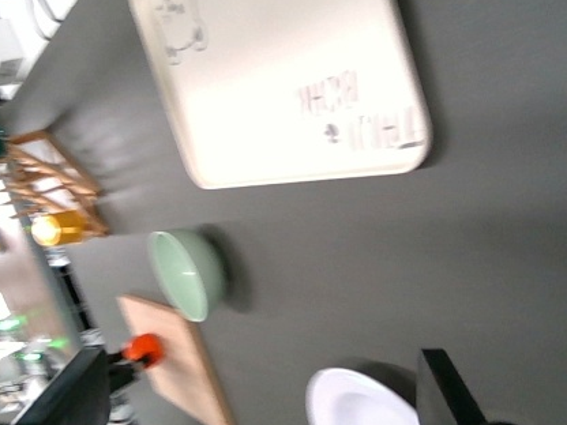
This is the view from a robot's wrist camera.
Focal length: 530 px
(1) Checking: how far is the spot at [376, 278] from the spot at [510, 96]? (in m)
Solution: Somewhere around 0.218 meters.
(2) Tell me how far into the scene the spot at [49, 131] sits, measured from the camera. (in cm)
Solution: I'd estimate 116.4 centimeters.
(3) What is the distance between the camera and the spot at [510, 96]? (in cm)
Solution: The camera is 31.4 centimeters from the spot at [510, 96].
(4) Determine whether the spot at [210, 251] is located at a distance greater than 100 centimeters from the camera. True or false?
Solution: false
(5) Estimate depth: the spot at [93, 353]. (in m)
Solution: The camera is 0.148 meters from the spot at [93, 353].
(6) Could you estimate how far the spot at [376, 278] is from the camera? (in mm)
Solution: Roughly 482 millimeters.
